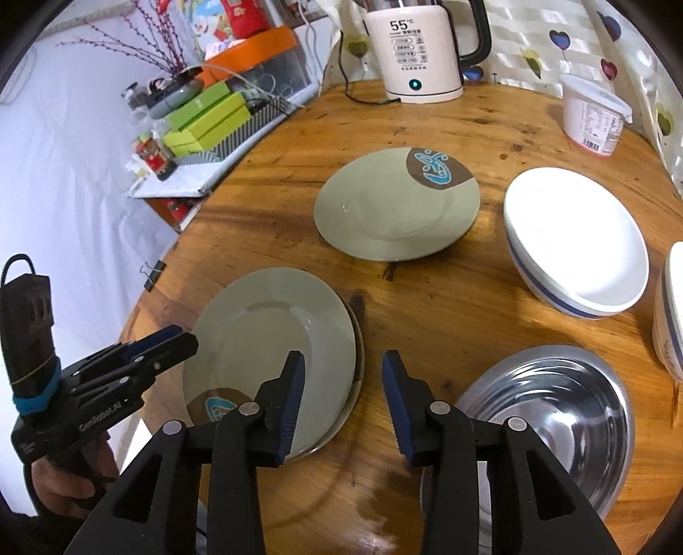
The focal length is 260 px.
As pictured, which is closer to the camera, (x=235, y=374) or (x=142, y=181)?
(x=235, y=374)

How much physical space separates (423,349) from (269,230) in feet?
0.66

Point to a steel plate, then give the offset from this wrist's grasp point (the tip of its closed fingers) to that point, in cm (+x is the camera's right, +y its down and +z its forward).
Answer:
(357, 376), offset (0.9, 1.6, 2.2)

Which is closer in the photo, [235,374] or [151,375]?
[151,375]

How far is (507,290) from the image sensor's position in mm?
162

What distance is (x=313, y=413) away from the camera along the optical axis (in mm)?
144

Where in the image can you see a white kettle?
[421, 46]

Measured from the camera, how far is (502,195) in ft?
0.66

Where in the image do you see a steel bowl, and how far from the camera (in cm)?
(550, 410), 10.6 cm

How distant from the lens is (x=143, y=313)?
0.30 m

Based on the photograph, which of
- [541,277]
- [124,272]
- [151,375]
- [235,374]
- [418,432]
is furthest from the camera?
[124,272]

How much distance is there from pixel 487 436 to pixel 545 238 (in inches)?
4.38

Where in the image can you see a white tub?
(594,115)

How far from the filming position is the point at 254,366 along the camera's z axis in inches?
7.24

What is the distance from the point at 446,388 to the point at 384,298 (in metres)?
0.08

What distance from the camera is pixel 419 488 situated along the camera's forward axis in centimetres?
11.9

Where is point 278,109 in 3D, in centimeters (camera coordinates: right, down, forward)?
(-14.5, -41.5, 48.8)

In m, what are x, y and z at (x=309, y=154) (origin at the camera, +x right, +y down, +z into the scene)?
(-0.045, -0.193, 0.337)

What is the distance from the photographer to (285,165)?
343 millimetres

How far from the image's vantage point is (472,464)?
0.162 feet

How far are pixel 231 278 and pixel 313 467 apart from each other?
198 mm
